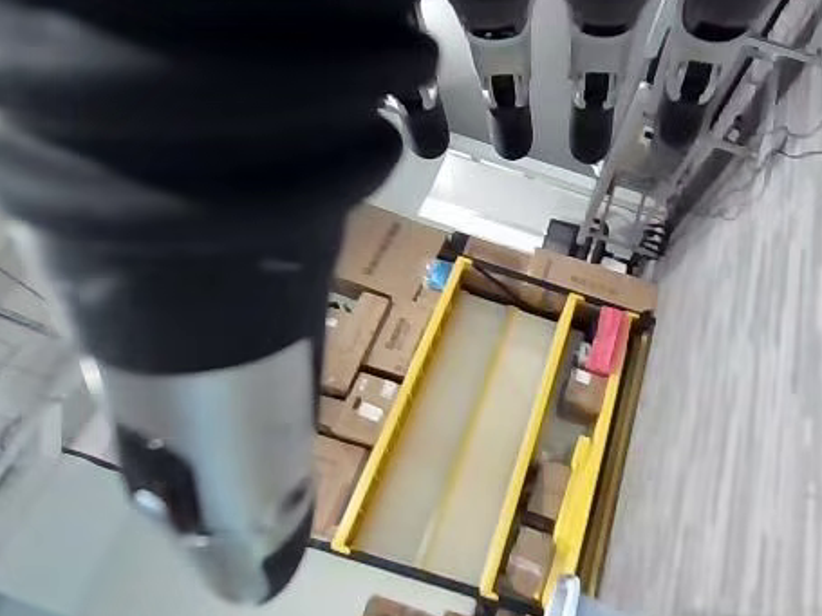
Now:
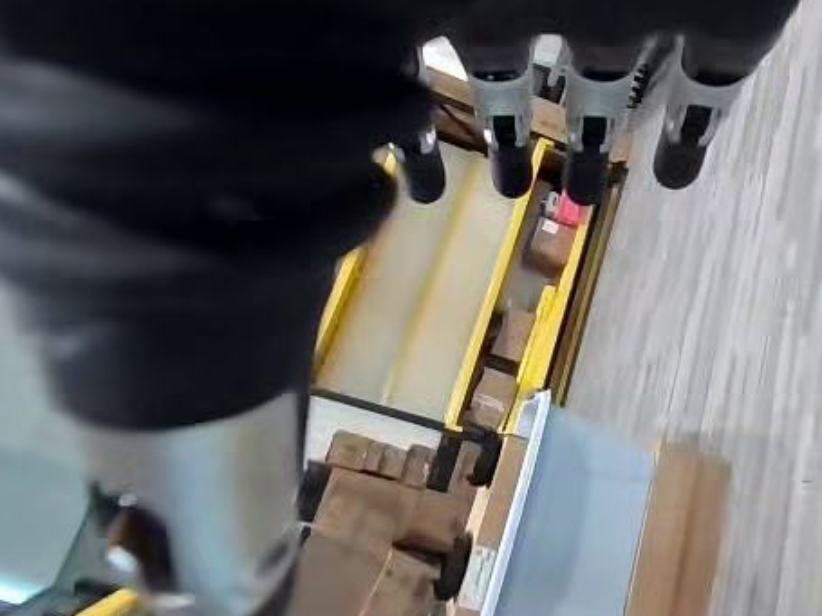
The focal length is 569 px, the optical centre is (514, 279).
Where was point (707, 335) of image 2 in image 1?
[738, 508]
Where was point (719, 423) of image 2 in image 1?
[755, 611]
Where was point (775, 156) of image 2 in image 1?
[785, 329]
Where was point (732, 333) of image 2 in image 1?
[761, 509]
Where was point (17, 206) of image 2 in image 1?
on the gripper
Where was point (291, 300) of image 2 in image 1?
on the gripper
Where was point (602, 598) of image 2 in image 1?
out of view
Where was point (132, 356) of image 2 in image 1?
on the gripper
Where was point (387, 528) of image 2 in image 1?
out of view
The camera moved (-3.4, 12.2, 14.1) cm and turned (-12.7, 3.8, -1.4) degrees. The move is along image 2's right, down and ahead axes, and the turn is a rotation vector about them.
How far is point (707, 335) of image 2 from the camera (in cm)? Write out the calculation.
Match in image 1: (738, 508)
Lens distortion: small
Without the rotation = (738, 508) rotated by (12.7, -3.8, 1.4) degrees = (680, 372)
Parallax in y = 372 - 335 = 37 px
Pixels from centre = 372 - 279 = 93 px
Depth = (focal length * move down - pixels from centre * move ahead) / parallax = (569 * 12.2 - 93 * 14.1) / 37 = (6941.8 - 1311.3) / 37 = 5630.5 / 37 = 152.2 cm
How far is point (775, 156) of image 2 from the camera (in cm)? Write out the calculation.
Match in image 1: (785, 329)
Lens distortion: small
Without the rotation = (785, 329) rotated by (12.7, -3.8, 1.4) degrees = (741, 209)
Parallax in y = 209 - 156 = 53 px
Pixels from centre = 209 - 279 = -70 px
Depth = (focal length * move down - pixels from centre * move ahead) / parallax = (569 * 12.2 - (-70) * 14.1) / 53 = (6941.8 - (-987)) / 53 = 7928.8 / 53 = 149.6 cm
